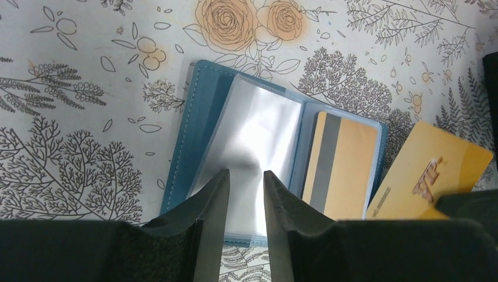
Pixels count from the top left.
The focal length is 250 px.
Determine the axial distance between the fingertips and the yellow card located at (440,164). Say it as you would aloud. Answer: Two centimetres.
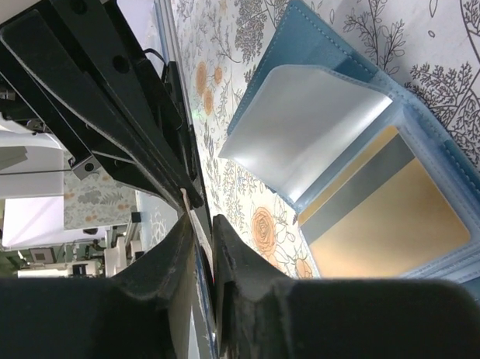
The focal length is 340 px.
Determine the axial distance between the fingertips and the card holder located at (306,44). Say it as you would aloud. Answer: Seven centimetres.
